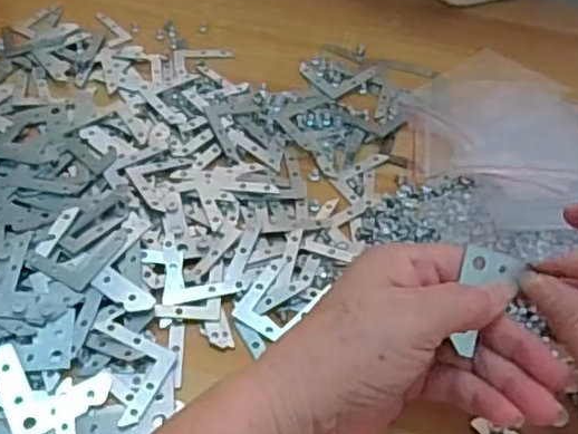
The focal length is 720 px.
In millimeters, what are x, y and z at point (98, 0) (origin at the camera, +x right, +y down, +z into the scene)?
(-152, -173, 563)

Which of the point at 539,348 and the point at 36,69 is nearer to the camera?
the point at 539,348

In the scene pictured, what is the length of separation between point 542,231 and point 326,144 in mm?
140

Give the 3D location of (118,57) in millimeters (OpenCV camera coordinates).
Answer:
(-122, -115, 508)

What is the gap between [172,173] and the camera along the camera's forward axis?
428 millimetres

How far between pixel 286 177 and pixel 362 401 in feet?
0.630

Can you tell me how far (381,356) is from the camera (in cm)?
26.5

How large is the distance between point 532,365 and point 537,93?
0.834ft

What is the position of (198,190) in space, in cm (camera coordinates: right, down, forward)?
(-5.3, -1.6, 41.6)

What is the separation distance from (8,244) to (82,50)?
0.621ft

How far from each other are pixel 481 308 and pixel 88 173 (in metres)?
0.243

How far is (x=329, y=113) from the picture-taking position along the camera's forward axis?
0.476 metres

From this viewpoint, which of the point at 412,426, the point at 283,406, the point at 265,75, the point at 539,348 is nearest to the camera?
the point at 283,406

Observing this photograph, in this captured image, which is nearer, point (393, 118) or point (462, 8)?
point (393, 118)

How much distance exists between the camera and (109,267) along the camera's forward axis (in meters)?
0.368

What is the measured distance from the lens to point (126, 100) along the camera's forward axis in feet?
1.553

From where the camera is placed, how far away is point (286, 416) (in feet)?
0.854

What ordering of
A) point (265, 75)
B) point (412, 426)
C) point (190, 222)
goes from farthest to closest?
point (265, 75), point (190, 222), point (412, 426)

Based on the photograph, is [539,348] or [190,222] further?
[190,222]

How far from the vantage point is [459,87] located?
498 mm

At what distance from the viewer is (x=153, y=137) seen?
0.445 meters

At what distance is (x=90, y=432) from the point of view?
0.319 metres

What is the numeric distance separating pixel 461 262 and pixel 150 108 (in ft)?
0.812
